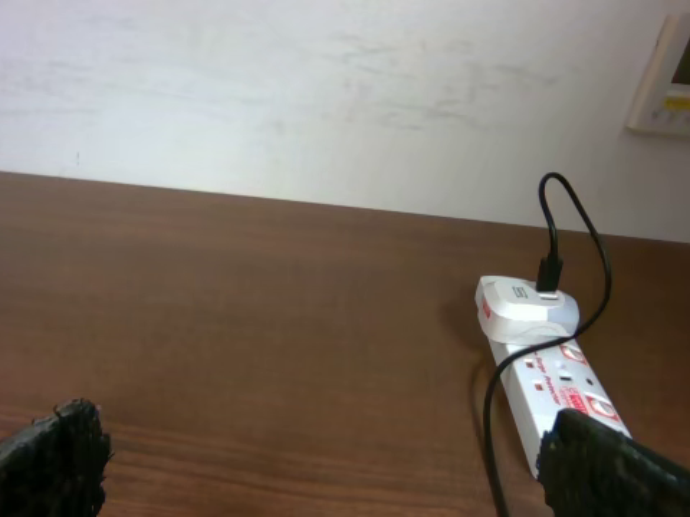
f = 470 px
* **pixel (403, 354) distance from lens:** 378 millimetres
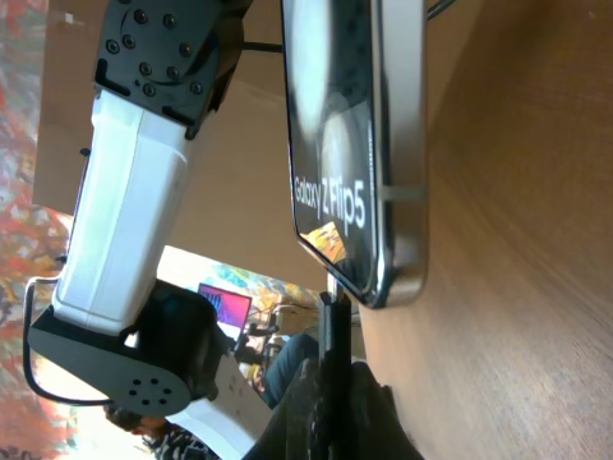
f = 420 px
* **pixel (158, 207) distance from lens:** 268 millimetres
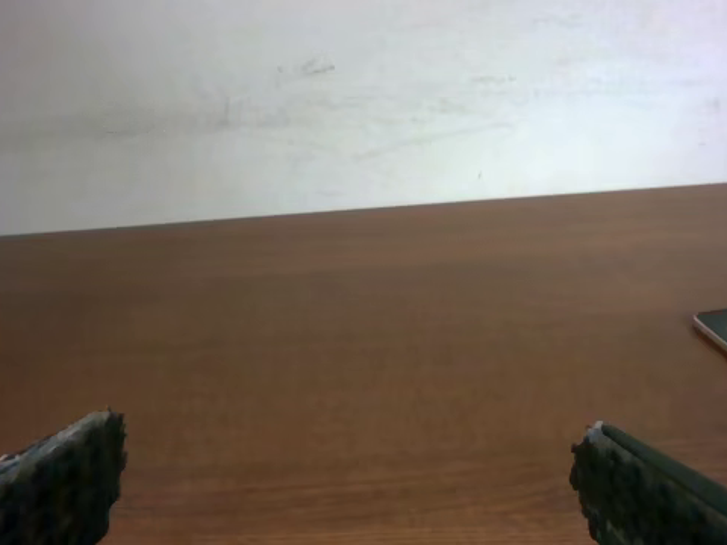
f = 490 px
* **pixel (326, 111) distance from lens:** 566 millimetres
